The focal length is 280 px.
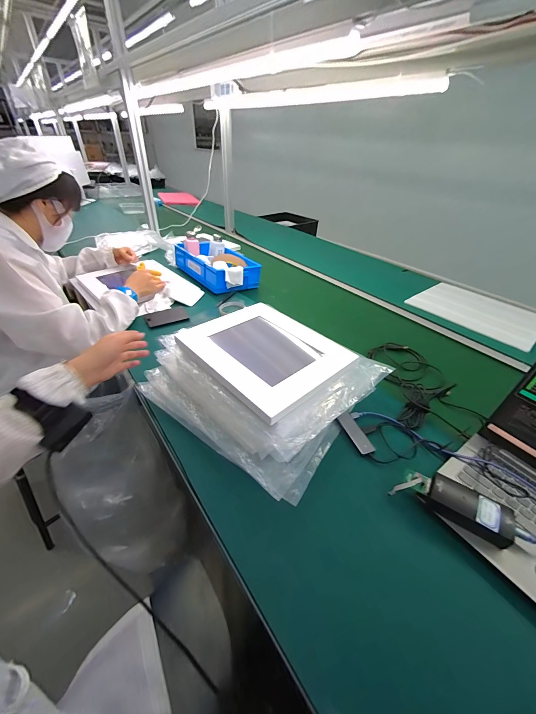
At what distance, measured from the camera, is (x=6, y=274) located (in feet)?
2.11

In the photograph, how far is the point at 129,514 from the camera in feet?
2.99

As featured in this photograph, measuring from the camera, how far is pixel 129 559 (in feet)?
2.99

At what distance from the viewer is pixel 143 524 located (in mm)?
955

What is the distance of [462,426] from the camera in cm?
56.9

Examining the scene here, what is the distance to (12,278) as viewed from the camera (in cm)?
64.8

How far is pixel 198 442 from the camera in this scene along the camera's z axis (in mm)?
636

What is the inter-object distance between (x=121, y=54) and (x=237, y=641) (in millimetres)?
1743

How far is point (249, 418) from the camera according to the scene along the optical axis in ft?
1.62

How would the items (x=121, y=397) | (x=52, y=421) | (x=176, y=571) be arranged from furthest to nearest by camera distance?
(x=121, y=397)
(x=176, y=571)
(x=52, y=421)

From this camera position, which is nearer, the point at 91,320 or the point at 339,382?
the point at 339,382

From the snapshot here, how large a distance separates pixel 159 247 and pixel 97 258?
0.29 m

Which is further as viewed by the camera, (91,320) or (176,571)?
(91,320)

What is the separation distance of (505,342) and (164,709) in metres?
1.10

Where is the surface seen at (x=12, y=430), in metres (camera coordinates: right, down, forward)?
(-0.336, 0.097, 0.371)

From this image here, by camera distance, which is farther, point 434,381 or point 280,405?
point 434,381

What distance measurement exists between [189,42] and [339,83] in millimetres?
439

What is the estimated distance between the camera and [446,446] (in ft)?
1.66

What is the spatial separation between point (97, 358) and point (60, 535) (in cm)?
100.5

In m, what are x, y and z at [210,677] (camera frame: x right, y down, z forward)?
(-0.082, 0.454, 0.401)

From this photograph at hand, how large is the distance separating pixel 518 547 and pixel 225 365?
1.707ft

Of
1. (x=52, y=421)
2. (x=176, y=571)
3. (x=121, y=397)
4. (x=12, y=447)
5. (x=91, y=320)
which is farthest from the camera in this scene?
(x=91, y=320)

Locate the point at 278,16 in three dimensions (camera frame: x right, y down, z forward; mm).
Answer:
(20, -645, 534)
